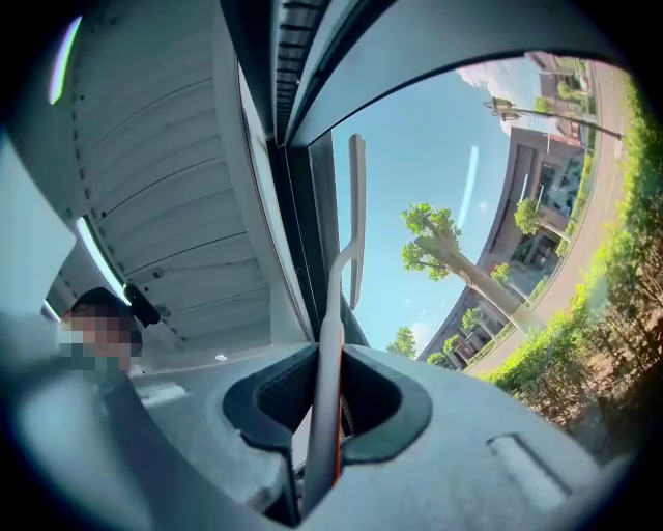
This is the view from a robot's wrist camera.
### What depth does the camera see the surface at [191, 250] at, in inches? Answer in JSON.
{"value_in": 47.6}

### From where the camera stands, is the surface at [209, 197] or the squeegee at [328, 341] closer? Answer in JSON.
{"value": "squeegee at [328, 341]"}

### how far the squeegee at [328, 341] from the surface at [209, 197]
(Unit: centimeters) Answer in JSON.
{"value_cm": 154.8}

